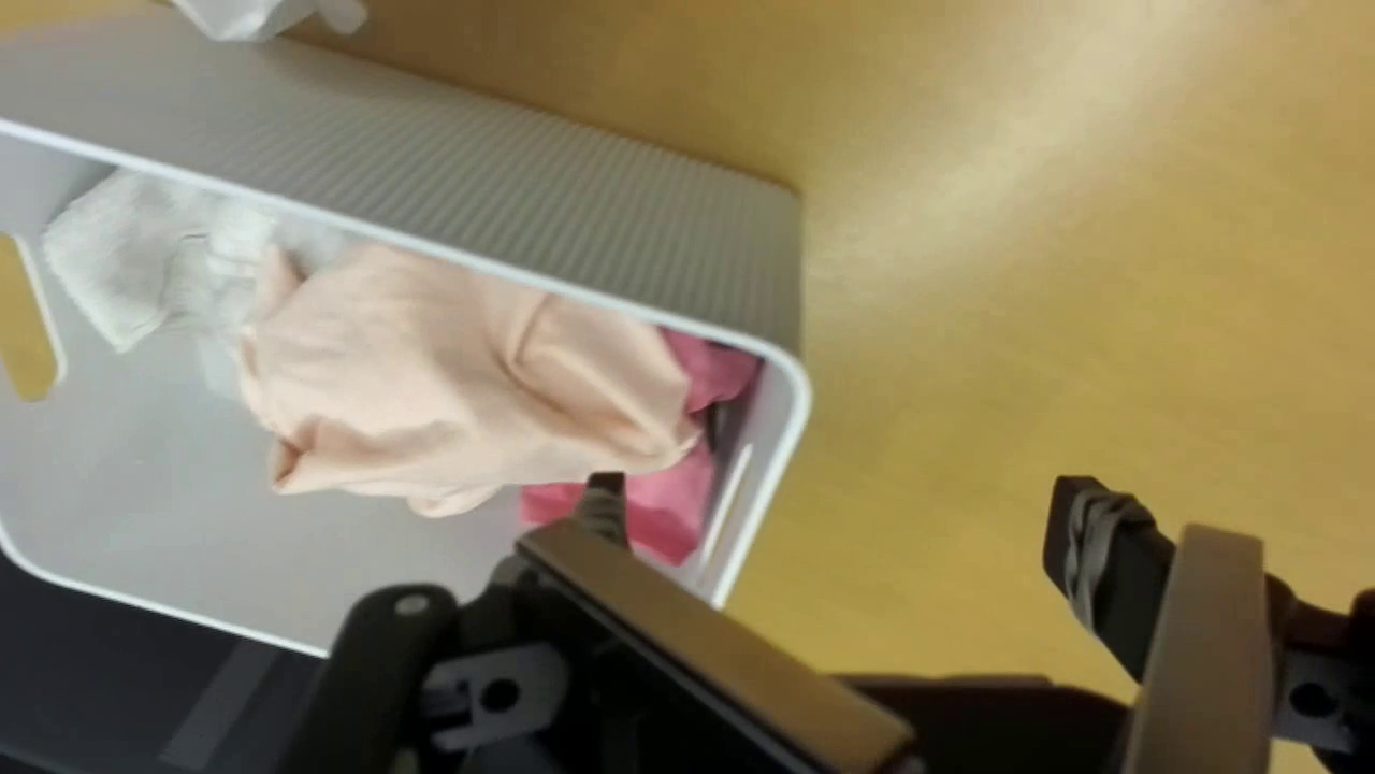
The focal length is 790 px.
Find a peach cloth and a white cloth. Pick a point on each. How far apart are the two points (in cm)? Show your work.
Peach cloth: pixel (446, 385), depth ≈ 34.6 cm
White cloth: pixel (155, 245), depth ≈ 43.0 cm
Gap across the image ≈ 20.0 cm
Depth gap = 43.0 - 34.6 = 8.4 cm
Straight-line distance = √(gap across the image² + depth gap²) = √(20.0² + 8.4²) = 21.7 cm
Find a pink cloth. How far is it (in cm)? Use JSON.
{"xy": [666, 492], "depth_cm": 42.9}
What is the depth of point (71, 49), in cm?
32.4
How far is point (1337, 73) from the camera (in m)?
0.335
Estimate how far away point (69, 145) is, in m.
0.267
